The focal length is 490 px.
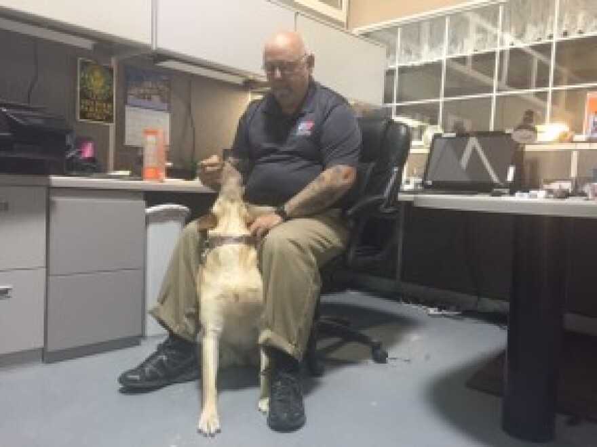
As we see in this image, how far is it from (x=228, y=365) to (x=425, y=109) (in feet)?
7.20

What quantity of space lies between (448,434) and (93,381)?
1.05m

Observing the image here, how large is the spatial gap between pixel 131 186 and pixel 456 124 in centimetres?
196

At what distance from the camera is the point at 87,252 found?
1.70m

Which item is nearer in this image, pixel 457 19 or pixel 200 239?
pixel 200 239

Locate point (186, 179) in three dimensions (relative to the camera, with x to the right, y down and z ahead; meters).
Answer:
(-0.54, -0.22, 2.39)

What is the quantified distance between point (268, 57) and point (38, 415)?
1249 mm

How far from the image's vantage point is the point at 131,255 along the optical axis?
184 cm

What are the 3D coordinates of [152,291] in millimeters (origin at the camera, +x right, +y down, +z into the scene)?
(-574, 269, 1938)

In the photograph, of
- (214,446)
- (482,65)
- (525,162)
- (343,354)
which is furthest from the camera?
(482,65)

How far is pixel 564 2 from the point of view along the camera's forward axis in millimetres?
2570

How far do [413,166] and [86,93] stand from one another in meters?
1.81

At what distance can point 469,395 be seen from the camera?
1554 millimetres

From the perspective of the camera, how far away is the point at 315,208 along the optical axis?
1.57 m

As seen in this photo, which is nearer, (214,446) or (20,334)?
(214,446)

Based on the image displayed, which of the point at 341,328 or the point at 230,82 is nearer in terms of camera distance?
the point at 341,328

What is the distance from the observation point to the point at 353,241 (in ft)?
5.44

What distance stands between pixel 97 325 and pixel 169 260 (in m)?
0.37

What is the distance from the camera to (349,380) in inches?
63.7

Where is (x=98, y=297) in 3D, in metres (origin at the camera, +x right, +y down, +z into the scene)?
(-0.71, 0.26, 1.73)

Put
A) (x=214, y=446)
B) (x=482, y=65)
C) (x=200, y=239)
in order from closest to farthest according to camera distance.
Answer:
(x=214, y=446) < (x=200, y=239) < (x=482, y=65)

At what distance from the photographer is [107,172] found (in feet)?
7.21

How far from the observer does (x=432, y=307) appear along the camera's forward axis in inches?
107
